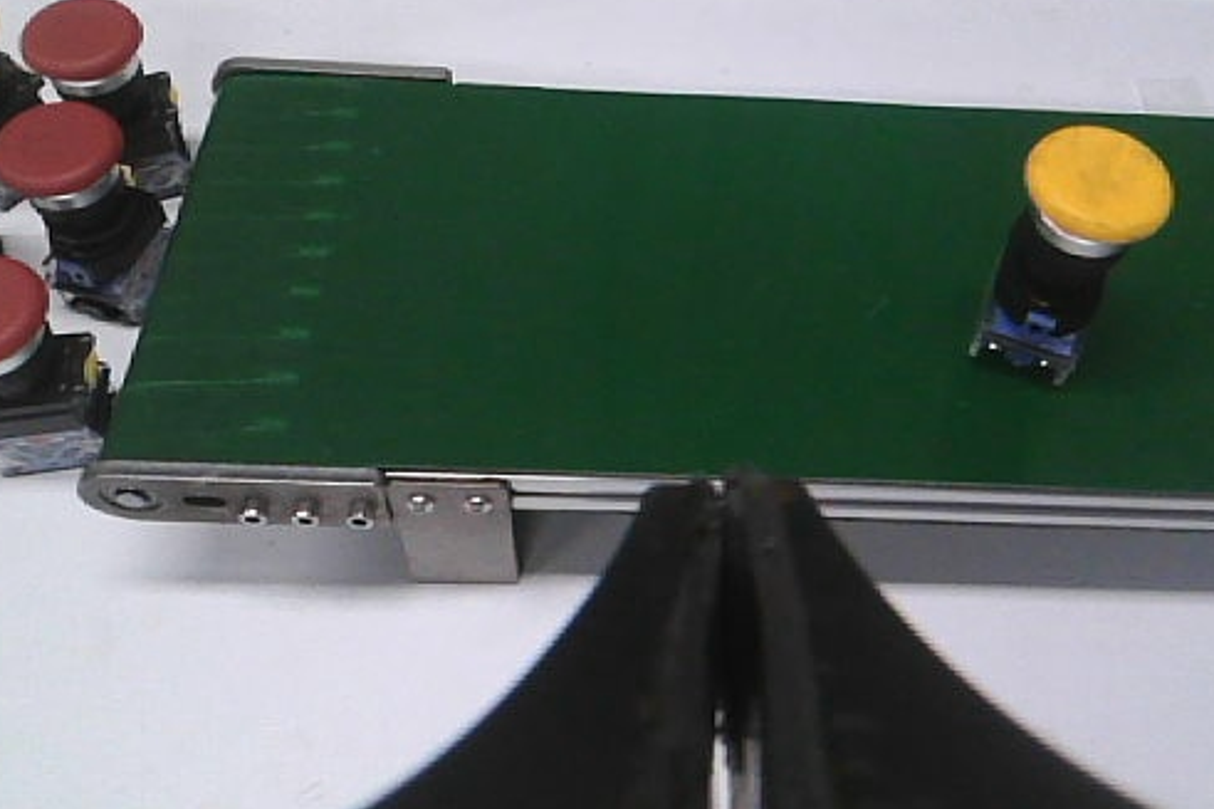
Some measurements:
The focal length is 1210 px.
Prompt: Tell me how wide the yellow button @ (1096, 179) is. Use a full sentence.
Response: To grasp the yellow button @ (1096, 179), the gripper must open about 3.7 centimetres.

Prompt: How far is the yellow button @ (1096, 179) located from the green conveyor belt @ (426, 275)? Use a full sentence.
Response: Taking depth into account, the yellow button @ (1096, 179) and the green conveyor belt @ (426, 275) are 19.7 centimetres apart.

